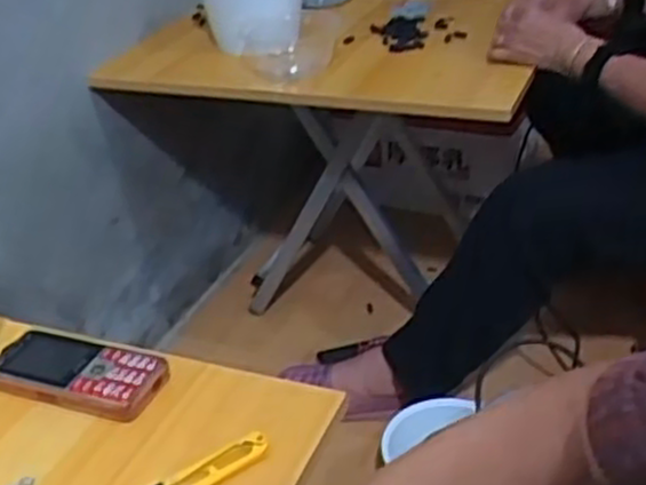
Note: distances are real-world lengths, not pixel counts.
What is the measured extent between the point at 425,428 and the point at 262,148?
0.74m

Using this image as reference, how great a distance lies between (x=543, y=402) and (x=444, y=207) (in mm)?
1386

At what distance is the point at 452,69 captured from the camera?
1.14 m

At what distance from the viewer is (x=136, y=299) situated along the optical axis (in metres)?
1.46

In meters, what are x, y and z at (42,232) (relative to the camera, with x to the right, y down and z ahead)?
(-0.394, -0.014, 1.219)

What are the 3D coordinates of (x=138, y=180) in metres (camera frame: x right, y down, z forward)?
(-0.306, -0.104, 1.447)

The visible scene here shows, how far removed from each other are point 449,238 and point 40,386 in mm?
1265

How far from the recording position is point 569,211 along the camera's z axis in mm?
1039

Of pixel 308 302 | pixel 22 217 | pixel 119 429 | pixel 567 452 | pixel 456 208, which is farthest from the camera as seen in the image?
pixel 456 208

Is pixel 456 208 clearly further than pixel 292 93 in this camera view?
Yes

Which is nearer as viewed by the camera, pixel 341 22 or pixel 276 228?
pixel 341 22

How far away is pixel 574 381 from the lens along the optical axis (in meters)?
0.41

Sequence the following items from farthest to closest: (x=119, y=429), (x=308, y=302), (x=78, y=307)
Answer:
(x=308, y=302), (x=78, y=307), (x=119, y=429)

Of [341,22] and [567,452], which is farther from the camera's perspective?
[341,22]

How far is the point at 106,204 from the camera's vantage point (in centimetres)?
136.6

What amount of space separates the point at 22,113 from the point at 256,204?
670mm

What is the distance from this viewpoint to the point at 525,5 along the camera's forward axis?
113.9 cm

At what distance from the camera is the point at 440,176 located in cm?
175.5

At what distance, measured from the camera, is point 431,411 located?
1158 millimetres

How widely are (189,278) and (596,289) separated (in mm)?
713

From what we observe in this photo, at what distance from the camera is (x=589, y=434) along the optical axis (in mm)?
397

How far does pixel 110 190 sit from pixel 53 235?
0.521ft

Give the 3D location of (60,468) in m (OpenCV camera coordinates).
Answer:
(-0.171, 0.147, 0.565)
